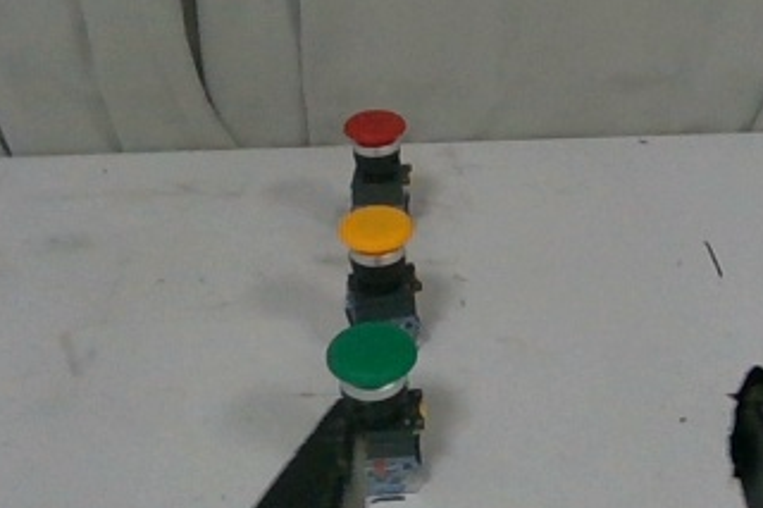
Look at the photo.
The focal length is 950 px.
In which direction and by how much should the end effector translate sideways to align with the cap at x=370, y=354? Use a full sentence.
In the left-right direction, the cap at x=370, y=354 is displaced from the claw by 35mm left.

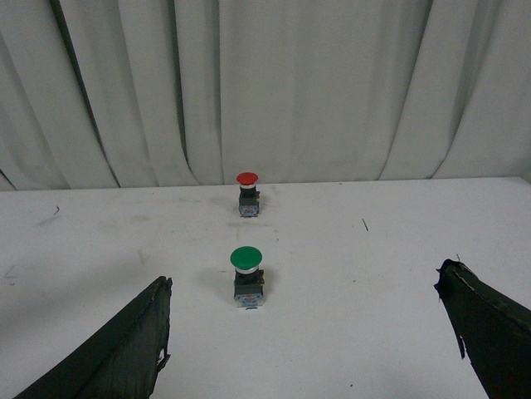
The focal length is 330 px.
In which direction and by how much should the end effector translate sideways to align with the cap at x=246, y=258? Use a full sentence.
In the left-right direction, the cap at x=246, y=258 is displaced from the claw by 33mm left.

